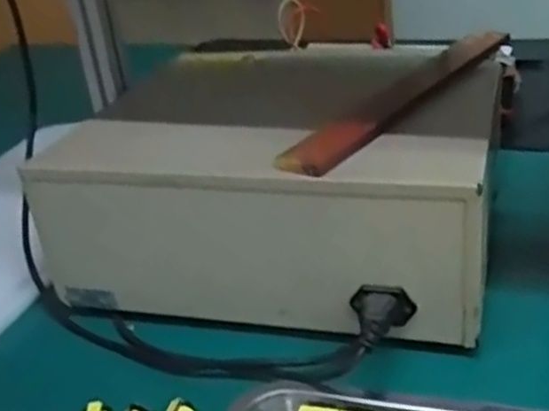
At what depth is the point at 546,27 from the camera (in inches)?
90.21

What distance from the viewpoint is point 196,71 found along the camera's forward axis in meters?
0.646

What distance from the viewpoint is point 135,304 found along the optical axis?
570 millimetres

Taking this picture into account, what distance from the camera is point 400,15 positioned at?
7.822ft

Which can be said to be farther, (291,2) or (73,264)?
(291,2)

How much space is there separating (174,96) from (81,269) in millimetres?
176

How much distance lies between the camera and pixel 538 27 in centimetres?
230.0

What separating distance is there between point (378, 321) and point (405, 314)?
0.030 metres

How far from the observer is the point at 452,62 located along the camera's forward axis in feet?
1.962

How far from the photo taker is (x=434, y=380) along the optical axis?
1.620ft

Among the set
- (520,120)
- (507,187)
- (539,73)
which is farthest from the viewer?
(539,73)

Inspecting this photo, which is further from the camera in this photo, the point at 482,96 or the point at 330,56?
the point at 330,56

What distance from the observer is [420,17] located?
237.2 cm

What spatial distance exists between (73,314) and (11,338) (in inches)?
2.09

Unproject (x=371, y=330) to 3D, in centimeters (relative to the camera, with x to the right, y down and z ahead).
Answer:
(6.3, 8.2, 45.8)

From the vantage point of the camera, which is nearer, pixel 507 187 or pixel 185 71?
pixel 185 71

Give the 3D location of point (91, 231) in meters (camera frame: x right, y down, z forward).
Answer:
(-0.143, 0.021, 0.564)

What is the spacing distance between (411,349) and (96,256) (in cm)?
25.6

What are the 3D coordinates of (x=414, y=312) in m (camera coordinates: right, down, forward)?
(0.097, 0.074, 0.489)

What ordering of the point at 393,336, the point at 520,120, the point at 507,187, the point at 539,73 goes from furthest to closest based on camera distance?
the point at 539,73, the point at 520,120, the point at 507,187, the point at 393,336

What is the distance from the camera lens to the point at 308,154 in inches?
18.61

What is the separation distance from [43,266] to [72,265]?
44mm

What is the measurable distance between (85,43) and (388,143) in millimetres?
315
